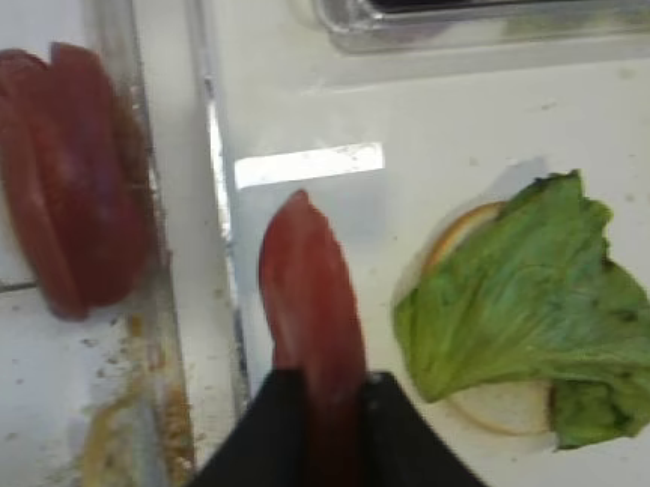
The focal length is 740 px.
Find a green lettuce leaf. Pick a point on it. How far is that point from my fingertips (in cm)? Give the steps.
Where the fingertips would meet: pixel (333, 423), depth ≈ 12.1 cm
Green lettuce leaf: pixel (527, 302), depth ≈ 26.8 cm
Ahead = object depth − fingertip depth = 26.8 − 12.1 = 14.7 cm
Right of the fingertips ≈ 7.2 cm
Down from the fingertips ≈ -1.0 cm
Total distance = √(ahead² + right² + down²) = √(14.7² + 7.2² + (-1.0)²) = 16.4 cm
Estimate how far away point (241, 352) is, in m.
0.266
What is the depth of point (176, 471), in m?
0.257
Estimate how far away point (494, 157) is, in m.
0.299
